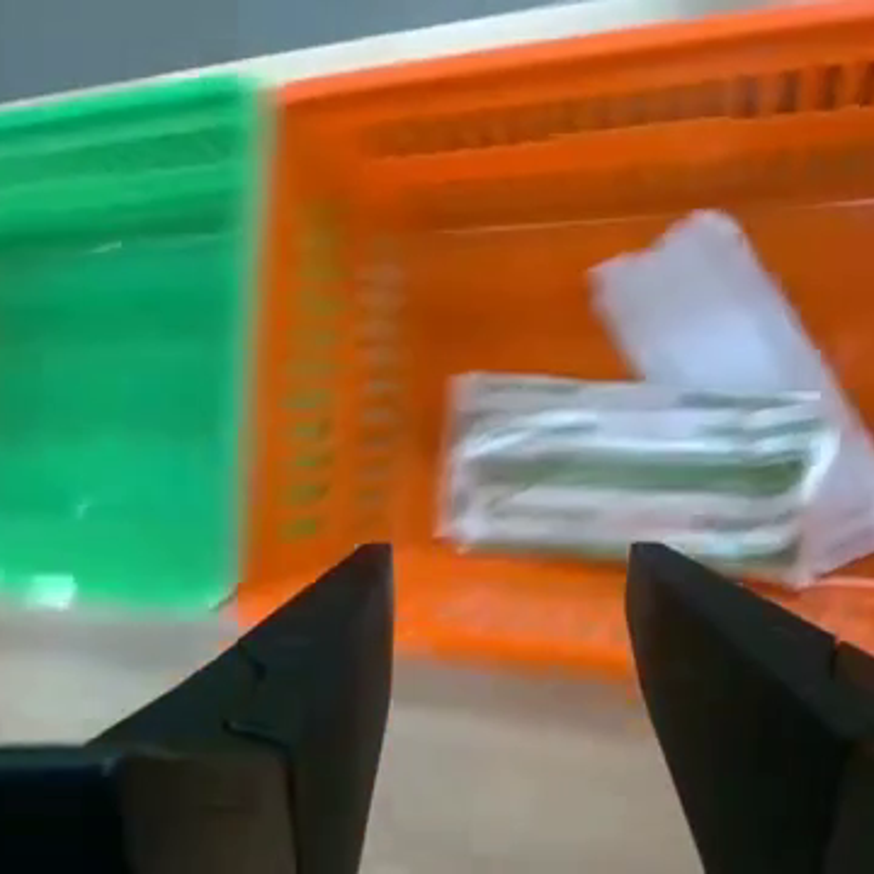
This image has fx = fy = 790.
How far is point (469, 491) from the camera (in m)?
0.195
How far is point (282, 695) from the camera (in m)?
0.065
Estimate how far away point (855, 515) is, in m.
0.165
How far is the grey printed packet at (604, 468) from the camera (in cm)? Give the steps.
True size ~ 8.4 cm
Endpoints: (445, 452), (814, 491)
Size in the image = sqrt((814 - 445)**2 + (491 - 452)**2) = 371 px
Depth = focal length * true size / size in the image = 790 * 8.4 / 371 = 17.9 cm
